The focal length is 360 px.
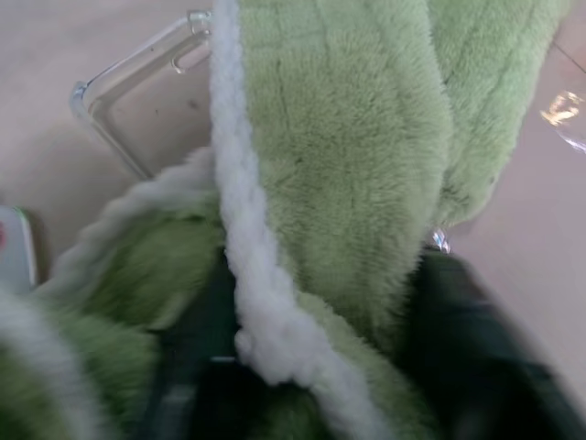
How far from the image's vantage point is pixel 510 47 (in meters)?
0.091

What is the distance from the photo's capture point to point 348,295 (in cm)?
7.1

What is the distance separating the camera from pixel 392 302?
0.071 metres

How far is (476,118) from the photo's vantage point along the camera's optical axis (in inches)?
3.50

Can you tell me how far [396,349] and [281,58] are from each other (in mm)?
66

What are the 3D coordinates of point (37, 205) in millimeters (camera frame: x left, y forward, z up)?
(79, 112, 4)

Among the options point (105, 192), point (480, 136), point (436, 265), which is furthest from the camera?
point (105, 192)

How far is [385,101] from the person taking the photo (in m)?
0.076

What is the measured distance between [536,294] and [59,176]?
0.156 metres

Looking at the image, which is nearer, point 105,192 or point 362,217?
point 362,217

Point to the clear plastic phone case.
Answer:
(147, 106)

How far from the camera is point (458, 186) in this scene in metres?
0.095

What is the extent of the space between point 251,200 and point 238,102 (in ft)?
0.075

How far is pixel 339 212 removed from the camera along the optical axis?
0.235 feet

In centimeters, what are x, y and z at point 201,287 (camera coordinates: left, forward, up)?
(1.5, 6.3, -1.2)

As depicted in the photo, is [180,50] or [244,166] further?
[180,50]

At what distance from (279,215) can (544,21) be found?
87 mm

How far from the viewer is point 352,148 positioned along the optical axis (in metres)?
0.074
